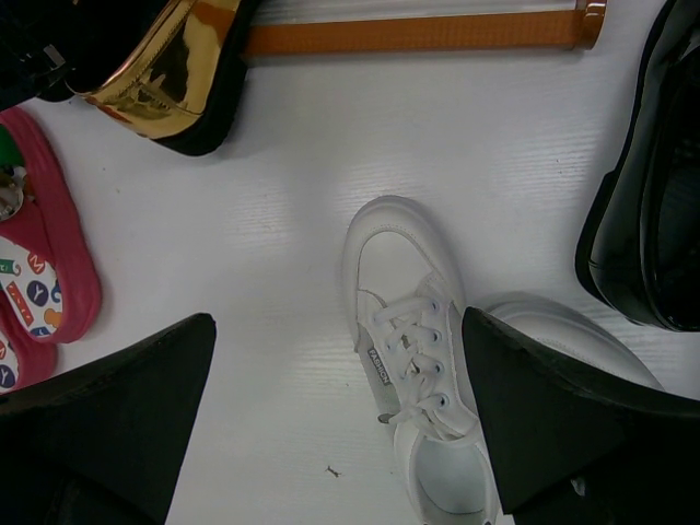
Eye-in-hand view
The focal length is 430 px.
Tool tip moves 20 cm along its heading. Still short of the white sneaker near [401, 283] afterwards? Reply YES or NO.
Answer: NO.
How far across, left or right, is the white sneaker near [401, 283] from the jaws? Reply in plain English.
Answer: Looks like 3.8 cm right.
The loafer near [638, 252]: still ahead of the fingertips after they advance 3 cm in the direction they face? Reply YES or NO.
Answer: YES.
